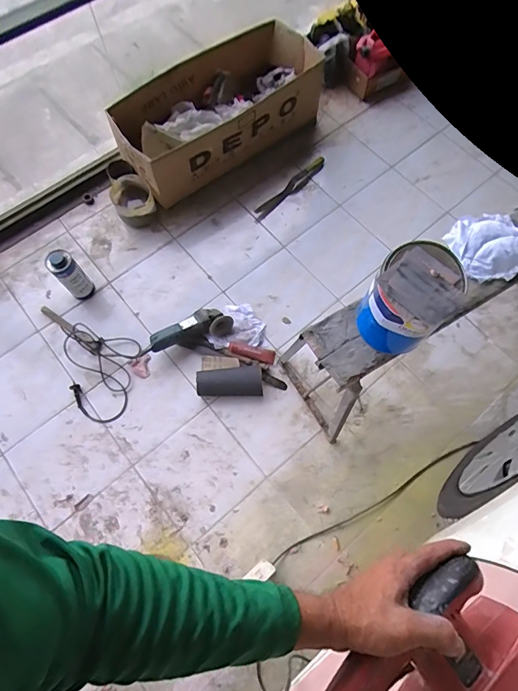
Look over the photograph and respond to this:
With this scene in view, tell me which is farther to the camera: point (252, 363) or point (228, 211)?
point (228, 211)

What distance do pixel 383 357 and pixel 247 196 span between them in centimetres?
105.6

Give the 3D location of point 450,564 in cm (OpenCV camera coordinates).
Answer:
(19.8, 22.7, 42.1)

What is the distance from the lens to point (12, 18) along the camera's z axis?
1.246 metres

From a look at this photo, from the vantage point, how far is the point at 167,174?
1.517 m

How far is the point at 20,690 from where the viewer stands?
227 mm

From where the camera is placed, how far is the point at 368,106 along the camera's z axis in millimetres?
1948

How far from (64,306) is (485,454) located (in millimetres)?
1622

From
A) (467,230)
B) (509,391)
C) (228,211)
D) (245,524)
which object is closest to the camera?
(467,230)

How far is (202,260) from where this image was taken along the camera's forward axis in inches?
63.46

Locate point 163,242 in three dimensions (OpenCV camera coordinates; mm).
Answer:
(-384, -414, 1638)

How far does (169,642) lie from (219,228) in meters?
1.576

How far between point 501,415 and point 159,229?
145.5cm

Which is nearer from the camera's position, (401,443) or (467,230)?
(467,230)

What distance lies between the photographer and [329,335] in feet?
3.203

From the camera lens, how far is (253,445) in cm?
137.6

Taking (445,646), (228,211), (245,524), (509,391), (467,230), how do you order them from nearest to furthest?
(445,646) → (467,230) → (245,524) → (509,391) → (228,211)

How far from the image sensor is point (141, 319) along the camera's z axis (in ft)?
5.210

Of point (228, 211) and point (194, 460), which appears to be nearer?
point (194, 460)

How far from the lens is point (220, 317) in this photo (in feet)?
4.736

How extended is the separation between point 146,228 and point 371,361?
114.5 centimetres

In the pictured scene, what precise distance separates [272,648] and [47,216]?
1.890 metres

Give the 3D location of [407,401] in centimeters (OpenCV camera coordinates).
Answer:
(51.4, 19.3, 141.3)
